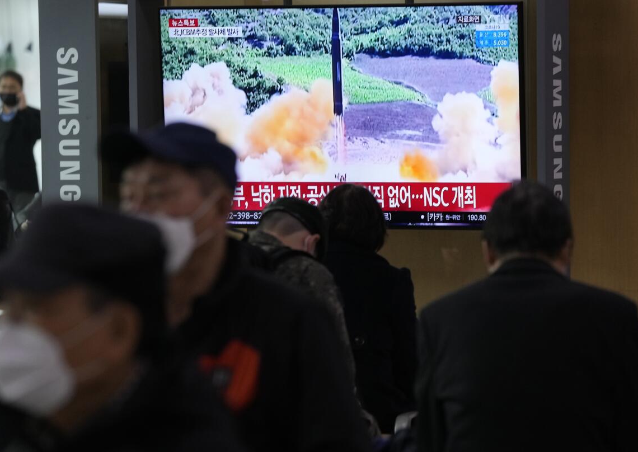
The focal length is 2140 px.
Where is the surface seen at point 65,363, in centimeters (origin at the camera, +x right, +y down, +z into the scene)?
(-31, 17, 265)

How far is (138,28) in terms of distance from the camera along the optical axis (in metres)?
10.8

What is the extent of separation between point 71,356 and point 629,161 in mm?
8706

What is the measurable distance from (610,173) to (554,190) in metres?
1.05

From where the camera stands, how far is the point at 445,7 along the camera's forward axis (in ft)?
34.1

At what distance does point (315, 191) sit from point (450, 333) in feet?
19.5

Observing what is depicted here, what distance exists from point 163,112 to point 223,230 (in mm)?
7172

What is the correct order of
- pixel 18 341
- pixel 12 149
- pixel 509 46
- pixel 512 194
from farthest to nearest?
pixel 12 149 → pixel 509 46 → pixel 512 194 → pixel 18 341

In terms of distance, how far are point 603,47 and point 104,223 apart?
8658mm

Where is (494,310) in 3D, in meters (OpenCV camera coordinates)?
(0.39, 0.19, 4.76)

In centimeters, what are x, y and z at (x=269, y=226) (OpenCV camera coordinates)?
(-15, 0, 632)

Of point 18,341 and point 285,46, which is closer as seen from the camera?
point 18,341

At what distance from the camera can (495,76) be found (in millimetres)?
10393

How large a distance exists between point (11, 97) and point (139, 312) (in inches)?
411

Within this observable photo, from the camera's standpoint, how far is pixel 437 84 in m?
10.5

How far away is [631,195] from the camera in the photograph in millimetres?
11168

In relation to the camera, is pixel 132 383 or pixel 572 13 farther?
pixel 572 13

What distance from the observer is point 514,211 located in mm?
4899

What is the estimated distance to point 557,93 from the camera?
33.2ft

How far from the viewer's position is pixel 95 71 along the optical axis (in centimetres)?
1054

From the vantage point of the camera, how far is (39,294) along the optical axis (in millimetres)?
2575

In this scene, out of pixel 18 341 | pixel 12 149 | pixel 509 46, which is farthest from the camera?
pixel 12 149
